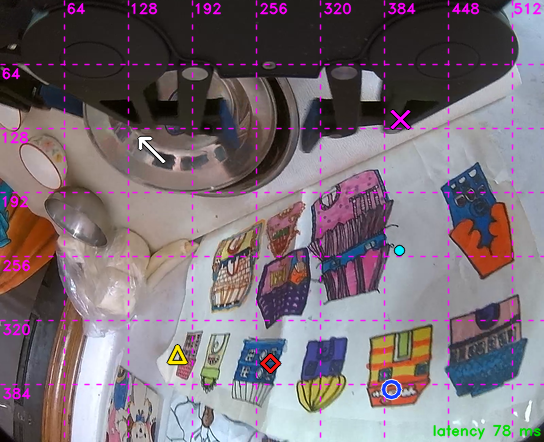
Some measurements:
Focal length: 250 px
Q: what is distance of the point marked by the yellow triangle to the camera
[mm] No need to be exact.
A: approx. 264 mm
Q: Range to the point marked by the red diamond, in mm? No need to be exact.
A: approx. 173 mm
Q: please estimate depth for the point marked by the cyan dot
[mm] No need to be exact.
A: approx. 156 mm
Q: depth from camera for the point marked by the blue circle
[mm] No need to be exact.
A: approx. 105 mm
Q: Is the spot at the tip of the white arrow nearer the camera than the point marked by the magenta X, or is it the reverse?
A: the point marked by the magenta X
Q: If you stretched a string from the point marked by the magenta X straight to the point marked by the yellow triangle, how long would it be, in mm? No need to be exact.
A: approx. 327 mm
